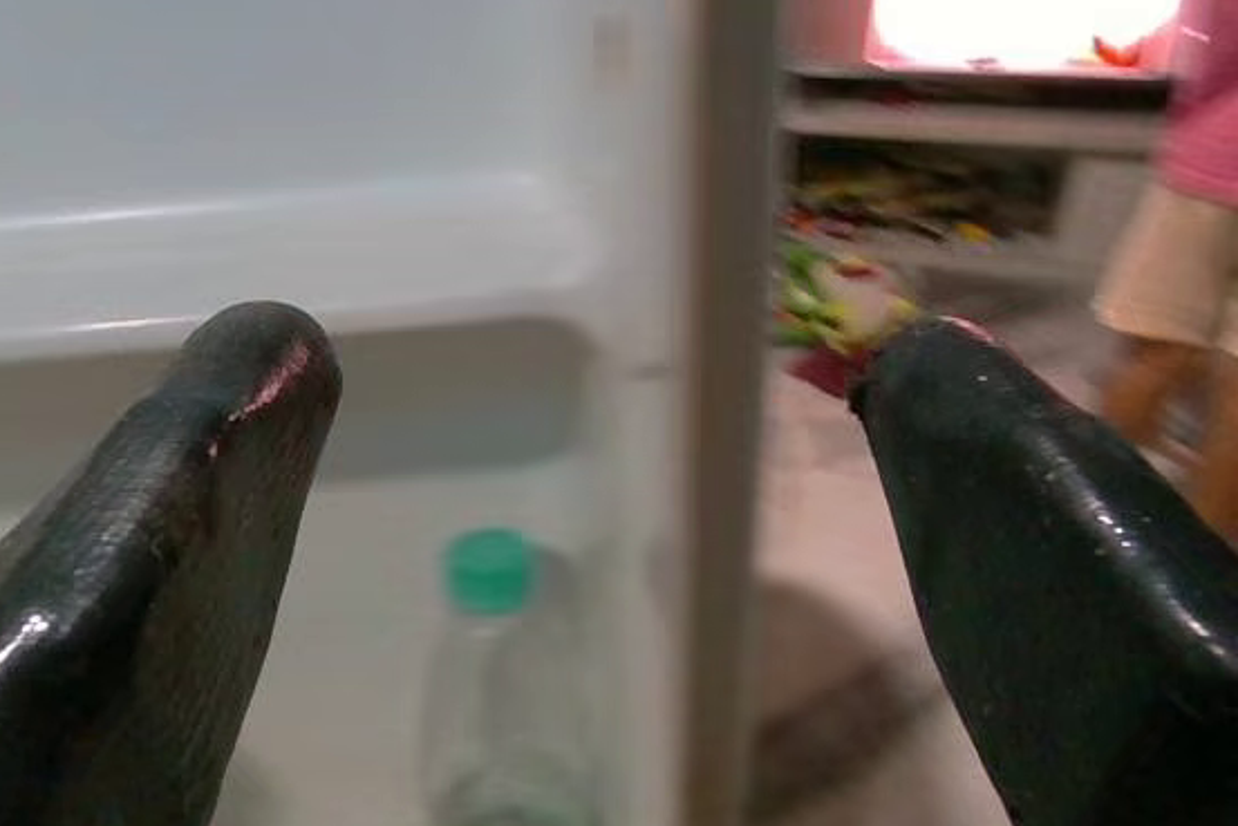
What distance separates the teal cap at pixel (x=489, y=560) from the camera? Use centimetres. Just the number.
28
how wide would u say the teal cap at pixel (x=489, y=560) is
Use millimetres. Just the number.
28
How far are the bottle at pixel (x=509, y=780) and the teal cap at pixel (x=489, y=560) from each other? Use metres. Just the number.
0.10
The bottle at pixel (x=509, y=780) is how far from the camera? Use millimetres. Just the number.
319
